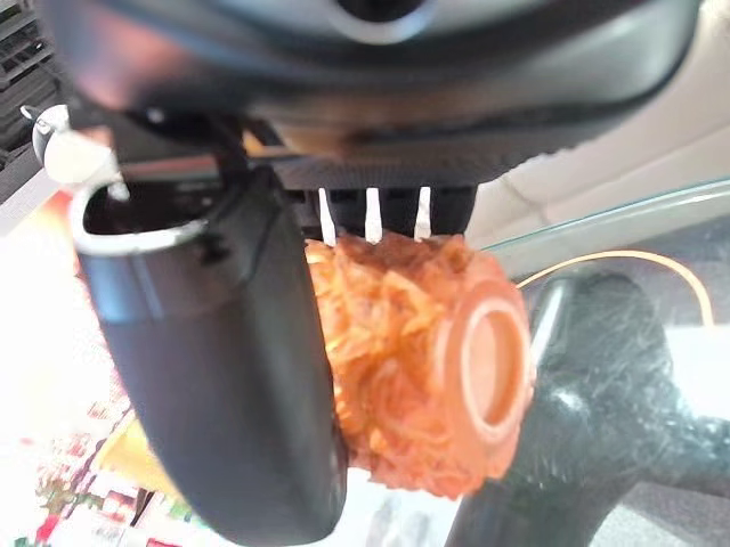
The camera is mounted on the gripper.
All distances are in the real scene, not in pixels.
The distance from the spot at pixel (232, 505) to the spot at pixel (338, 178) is 69 millimetres.
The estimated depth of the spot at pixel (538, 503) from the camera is 198 millimetres.
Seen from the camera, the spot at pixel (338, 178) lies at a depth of 78 millimetres.
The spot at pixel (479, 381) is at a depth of 96 millimetres.
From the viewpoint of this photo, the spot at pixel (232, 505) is 65 millimetres away.
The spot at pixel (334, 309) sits 98 millimetres from the camera.
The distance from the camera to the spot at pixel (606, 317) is 227 millimetres.
